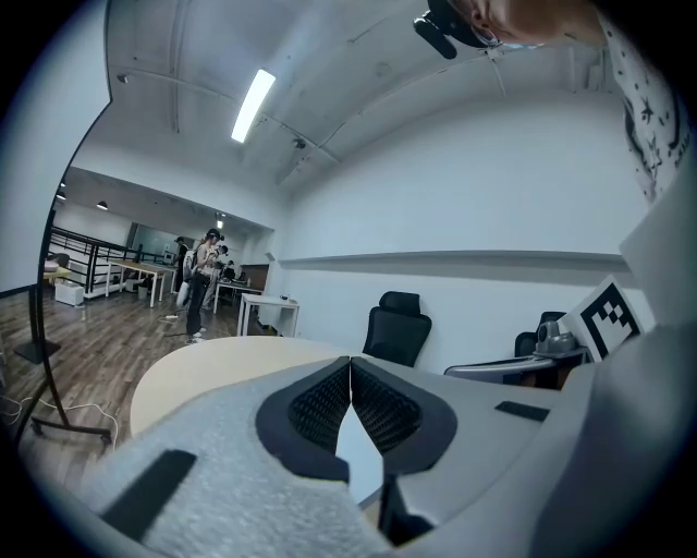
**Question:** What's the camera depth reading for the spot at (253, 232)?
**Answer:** From where the picture was taken, the spot at (253, 232) is about 15.4 feet away.

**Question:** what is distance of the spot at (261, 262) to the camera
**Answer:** From the lens, the spot at (261, 262) is about 13.6 feet away.

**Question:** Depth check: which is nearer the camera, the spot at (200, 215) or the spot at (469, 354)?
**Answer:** Measured from the camera, the closer of the spot at (200, 215) and the spot at (469, 354) is the spot at (469, 354).

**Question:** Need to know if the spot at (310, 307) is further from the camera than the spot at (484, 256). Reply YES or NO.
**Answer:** YES

